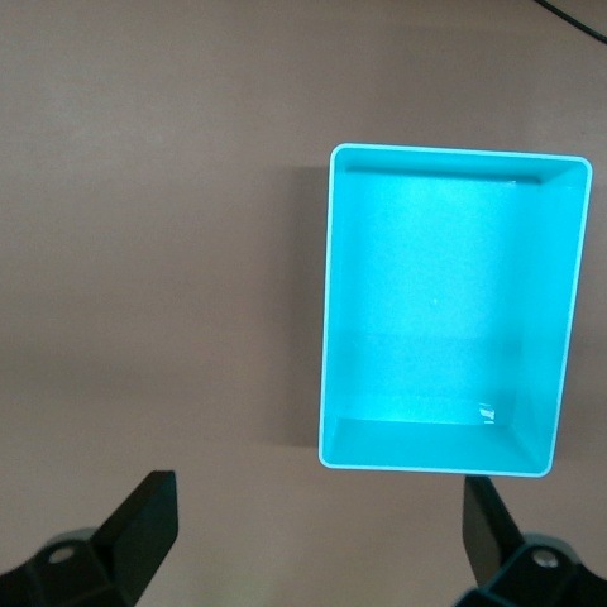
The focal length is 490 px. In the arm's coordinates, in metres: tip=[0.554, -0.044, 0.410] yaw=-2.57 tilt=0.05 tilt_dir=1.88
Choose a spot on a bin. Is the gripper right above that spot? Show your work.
Bin: pixel (448, 316)
Going straight down, the gripper lands at: (349, 297)
Gap right in the image ≈ 0.117 m
Gap up in the image ≈ -0.024 m
Image right, in the arm's axes = (cos(yaw), sin(yaw)) = (cos(-2.57), sin(-2.57)) = (-0.841, -0.541)
Image up, in the arm's axes = (-sin(yaw), cos(yaw)) = (0.541, -0.841)
Move = gap right × image right + gap up × image up = 0.117 × (-0.841, -0.541) + (-0.024) × (0.541, -0.841) = (-0.111, -0.043) m
New position = tip + move = (0.554, -0.044) + (-0.111, -0.043) = (0.443, -0.087) m
Distance to move = √((-0.111)² + (-0.043)²) = 0.119 m
Lined up (within 0.02 m)? 0.119 ≥ 0.02, so no
